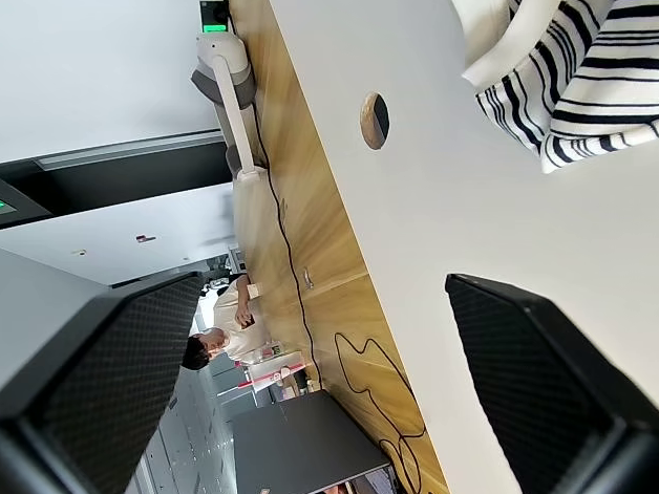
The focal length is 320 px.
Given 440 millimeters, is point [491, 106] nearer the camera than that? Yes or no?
yes

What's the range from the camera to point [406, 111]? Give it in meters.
roughly 0.263 meters

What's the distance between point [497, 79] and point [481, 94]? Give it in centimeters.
roughly 1.2 centimeters

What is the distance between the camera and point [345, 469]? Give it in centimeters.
roughly 47.9 centimeters

